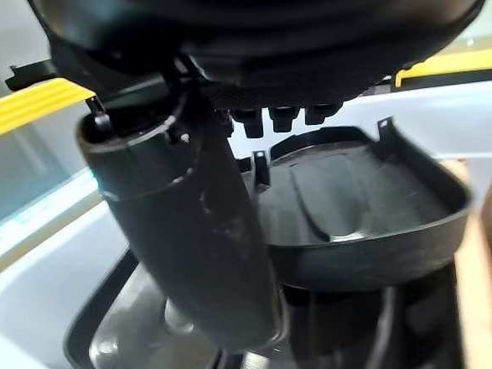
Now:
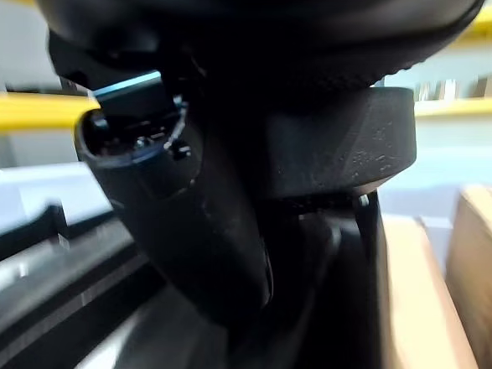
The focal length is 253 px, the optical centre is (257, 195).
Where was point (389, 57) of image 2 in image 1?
on the gripper
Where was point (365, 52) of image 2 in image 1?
on the gripper
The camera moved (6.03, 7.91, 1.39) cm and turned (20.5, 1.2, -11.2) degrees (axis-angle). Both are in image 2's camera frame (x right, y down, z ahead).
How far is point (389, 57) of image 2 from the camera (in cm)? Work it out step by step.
Match in image 1: it moves with the camera, so can't triangulate
Depth ≈ 6.5 cm
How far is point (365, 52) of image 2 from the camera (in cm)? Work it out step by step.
Match in image 1: it moves with the camera, so can't triangulate
Depth ≈ 6.4 cm
